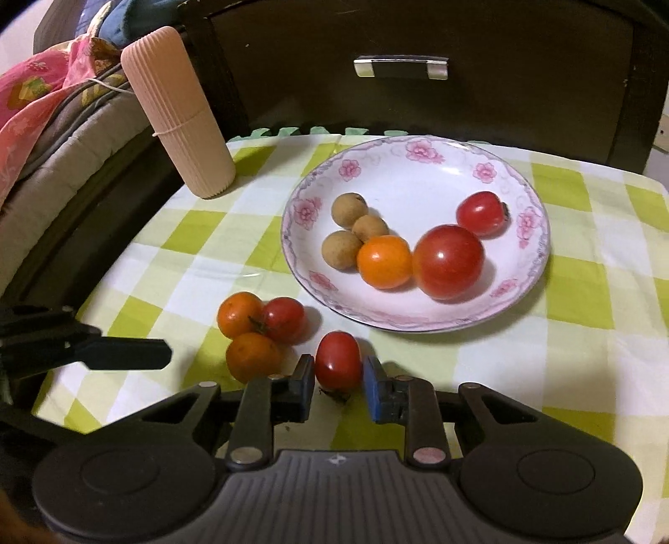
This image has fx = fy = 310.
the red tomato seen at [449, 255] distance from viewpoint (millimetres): 155
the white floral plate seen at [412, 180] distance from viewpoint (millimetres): 244
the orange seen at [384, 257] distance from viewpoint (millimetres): 178
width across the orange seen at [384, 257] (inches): 1.3
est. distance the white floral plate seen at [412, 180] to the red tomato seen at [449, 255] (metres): 0.115
